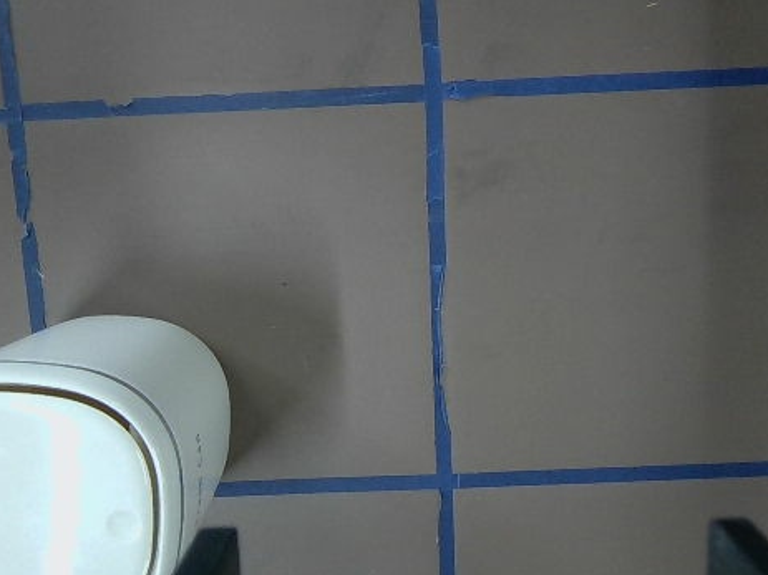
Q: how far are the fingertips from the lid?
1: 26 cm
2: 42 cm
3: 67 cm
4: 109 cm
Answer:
1
